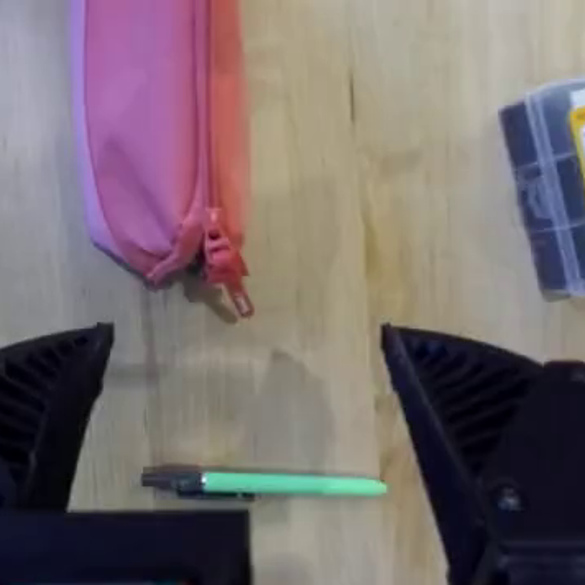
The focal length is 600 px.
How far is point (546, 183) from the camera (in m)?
0.37
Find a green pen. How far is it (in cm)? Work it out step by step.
Location: (268, 483)
Edges: (141, 478), (383, 492)
Size in pixels = √((383 - 141)² + (492 - 478)²) = 242 px
Real size ≈ 14.3 cm
Distance from the camera = focal length × real size / size in pixels = 600 × 14.3 / 242 = 35.5 cm
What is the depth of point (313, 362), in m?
0.36
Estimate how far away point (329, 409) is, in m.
0.36
